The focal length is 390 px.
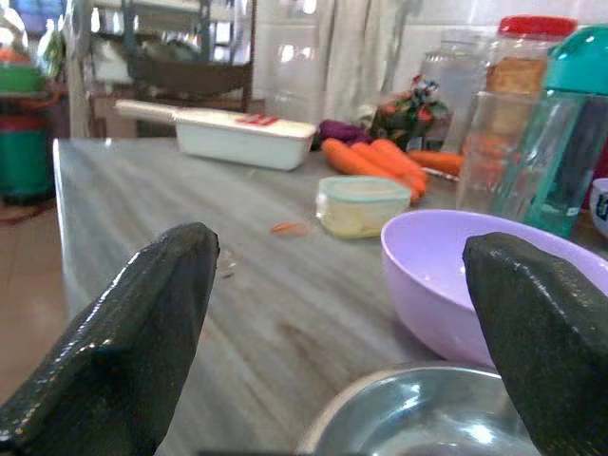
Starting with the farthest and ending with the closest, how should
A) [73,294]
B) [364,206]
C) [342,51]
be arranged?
[342,51] → [364,206] → [73,294]

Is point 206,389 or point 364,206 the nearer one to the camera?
point 206,389

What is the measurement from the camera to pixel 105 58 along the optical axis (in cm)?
120.1

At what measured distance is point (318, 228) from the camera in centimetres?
40.1

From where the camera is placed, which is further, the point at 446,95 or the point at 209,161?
the point at 446,95

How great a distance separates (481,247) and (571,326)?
0.107 ft

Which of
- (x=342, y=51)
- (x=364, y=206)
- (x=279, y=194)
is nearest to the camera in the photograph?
(x=364, y=206)

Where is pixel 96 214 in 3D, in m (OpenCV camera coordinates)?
(-0.203, -0.009, 0.379)

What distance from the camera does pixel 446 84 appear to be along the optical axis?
71.8cm

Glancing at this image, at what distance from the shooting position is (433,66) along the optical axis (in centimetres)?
74.3

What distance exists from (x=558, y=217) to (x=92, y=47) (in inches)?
51.40

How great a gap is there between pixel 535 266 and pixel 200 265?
0.226ft

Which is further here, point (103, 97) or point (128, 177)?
point (103, 97)

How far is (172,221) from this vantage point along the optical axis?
379mm

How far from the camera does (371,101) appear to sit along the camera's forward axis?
952 millimetres

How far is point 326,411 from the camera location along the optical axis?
0.506 feet

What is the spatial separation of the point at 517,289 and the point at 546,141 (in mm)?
315

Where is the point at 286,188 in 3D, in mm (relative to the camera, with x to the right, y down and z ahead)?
(-23, -46, 510)

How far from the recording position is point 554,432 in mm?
66

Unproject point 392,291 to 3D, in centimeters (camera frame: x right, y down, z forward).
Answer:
(5.3, 4.0, 23.2)

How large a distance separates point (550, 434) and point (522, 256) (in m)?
0.032

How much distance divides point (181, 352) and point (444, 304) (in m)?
0.142

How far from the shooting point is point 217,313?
0.837 feet
